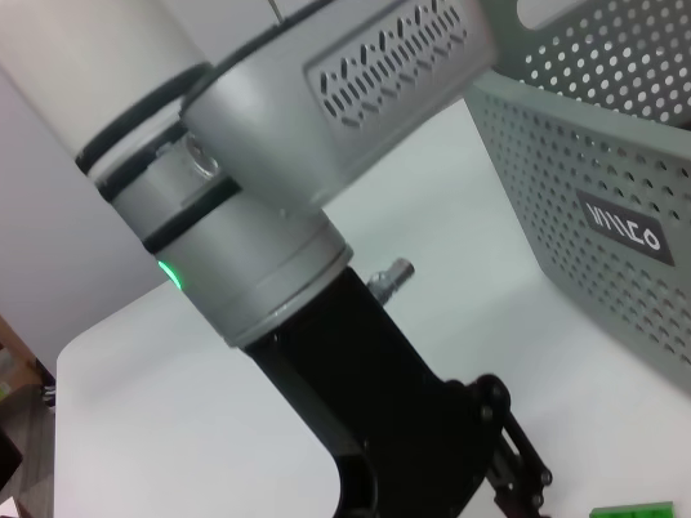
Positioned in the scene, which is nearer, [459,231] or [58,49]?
[58,49]

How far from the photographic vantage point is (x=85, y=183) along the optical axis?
29.58 inches

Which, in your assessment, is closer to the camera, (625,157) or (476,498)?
(625,157)

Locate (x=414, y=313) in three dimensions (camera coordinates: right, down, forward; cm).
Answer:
(4.6, 3.6, 51.7)

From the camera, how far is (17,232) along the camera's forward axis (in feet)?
2.475

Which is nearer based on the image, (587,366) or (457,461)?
(457,461)

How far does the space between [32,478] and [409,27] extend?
2.014 metres

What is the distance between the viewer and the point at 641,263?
1.067ft

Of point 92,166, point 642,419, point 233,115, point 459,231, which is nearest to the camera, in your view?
point 233,115

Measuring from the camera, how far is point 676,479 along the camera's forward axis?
1.092 ft

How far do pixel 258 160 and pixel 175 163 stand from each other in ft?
0.126

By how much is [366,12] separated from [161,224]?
92 millimetres

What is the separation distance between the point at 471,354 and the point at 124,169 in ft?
0.877

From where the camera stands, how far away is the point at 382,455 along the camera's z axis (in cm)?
26.2

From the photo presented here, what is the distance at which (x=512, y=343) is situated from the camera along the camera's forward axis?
0.450m

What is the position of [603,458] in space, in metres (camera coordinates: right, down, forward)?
(0.117, 0.091, 0.358)

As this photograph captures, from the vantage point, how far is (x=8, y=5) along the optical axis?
0.242 m

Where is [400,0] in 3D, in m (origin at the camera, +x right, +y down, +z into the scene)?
(0.016, -0.077, 0.233)

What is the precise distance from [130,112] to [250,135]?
5.1 cm

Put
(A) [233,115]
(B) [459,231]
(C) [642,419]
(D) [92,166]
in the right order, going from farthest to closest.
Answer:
(B) [459,231]
(C) [642,419]
(D) [92,166]
(A) [233,115]

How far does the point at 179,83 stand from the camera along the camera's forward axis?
0.253 metres

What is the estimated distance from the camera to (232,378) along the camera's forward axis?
55.3 centimetres

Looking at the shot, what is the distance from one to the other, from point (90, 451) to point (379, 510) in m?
0.360
